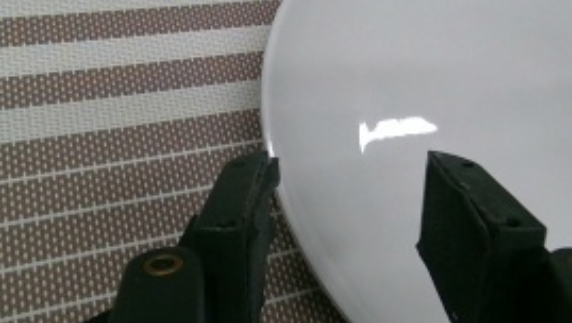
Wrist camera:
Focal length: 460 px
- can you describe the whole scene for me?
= a shiny white plate sits on a woven surface with brown and off-white stripes. two dark gripper fingers come in from the bottom of the view, open and over the plate's area. there's a bright patch of reflected light on the plate.
- Tell me which of the mat at pixel (54, 73) and the plate at pixel (522, 105) is more distant from the lens.
= plate
- Which one is less deep in the scene, the spot at pixel (194, 143) or the spot at pixel (536, 75)?
= spot at pixel (194, 143)
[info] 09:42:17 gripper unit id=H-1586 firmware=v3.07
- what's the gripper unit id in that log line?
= the gripper unit id is H-1586.
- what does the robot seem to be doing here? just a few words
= possibly reaching towards a plate
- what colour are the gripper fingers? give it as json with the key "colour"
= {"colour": "black"}
